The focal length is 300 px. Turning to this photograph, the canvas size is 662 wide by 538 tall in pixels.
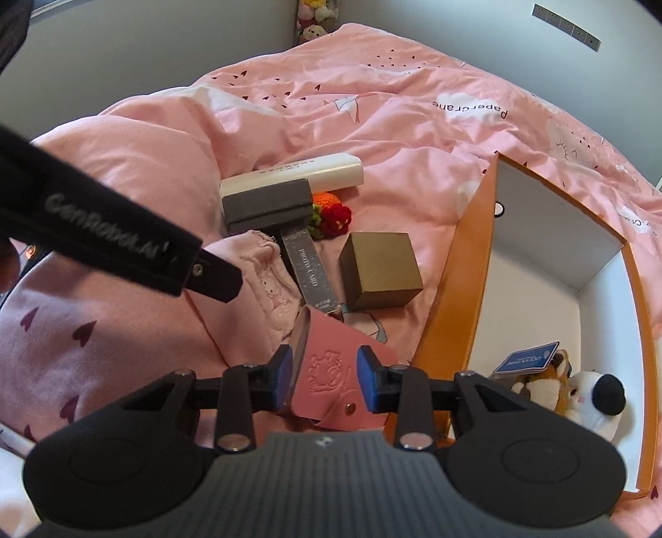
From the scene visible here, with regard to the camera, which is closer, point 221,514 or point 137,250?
point 221,514

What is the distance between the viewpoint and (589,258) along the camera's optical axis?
0.29 meters

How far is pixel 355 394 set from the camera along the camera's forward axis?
21.1cm

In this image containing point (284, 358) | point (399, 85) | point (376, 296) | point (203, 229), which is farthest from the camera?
point (399, 85)

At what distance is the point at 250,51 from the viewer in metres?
1.43

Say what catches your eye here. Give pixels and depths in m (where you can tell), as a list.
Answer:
- blue printed card tag (525, 358): 0.226 m
- black nose (600, 393)
- pink printed duvet (372, 95): 0.527 m
- brown-and-white plush toy (546, 381): 0.187 m

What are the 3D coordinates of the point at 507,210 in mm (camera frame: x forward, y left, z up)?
(320, -218, 82)

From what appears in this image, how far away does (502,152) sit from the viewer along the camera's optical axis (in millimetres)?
461

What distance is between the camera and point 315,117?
45.8 cm

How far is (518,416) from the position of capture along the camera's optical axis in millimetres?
58

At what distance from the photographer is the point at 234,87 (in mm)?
463

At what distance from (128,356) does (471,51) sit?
6.799 feet

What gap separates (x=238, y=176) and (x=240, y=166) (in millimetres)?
15

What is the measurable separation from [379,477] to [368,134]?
0.45 m

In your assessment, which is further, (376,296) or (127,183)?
(376,296)

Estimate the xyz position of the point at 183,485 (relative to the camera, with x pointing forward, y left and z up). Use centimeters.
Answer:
(4.1, 2.5, -3.6)

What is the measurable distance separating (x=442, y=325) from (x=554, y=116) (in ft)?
2.62

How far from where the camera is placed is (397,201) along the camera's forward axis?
352 millimetres
